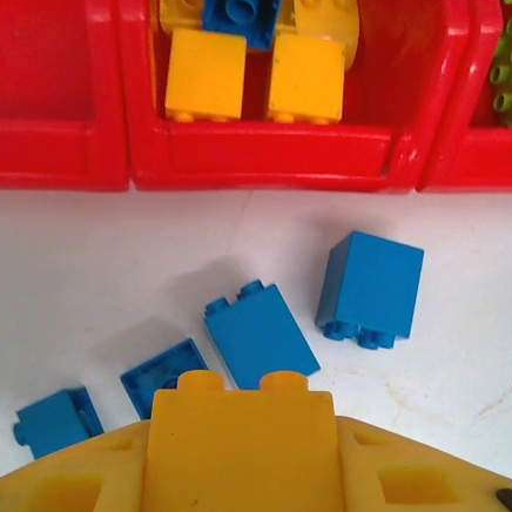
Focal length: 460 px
If the blue lego at pixel (369, 294)'s image x-coordinate (increasing rightward) were mistakenly reported using the yellow brick at pixel (207, 61)'s, would the value be too small or too large? Answer: too small
When handing tools across in bottom-to-top image order, which of the blue brick at pixel (160, 372) or the blue lego at pixel (369, 294) passes over last? Answer: the blue lego
If the blue brick at pixel (160, 372) swapped spots with whatever lies at the centre of the frame, would the centre item head left or right? Answer: left
If a vertical line swept across the image from right to left, which would it hit last: the blue lego at pixel (369, 294) or the blue brick at pixel (160, 372)? Answer: the blue brick
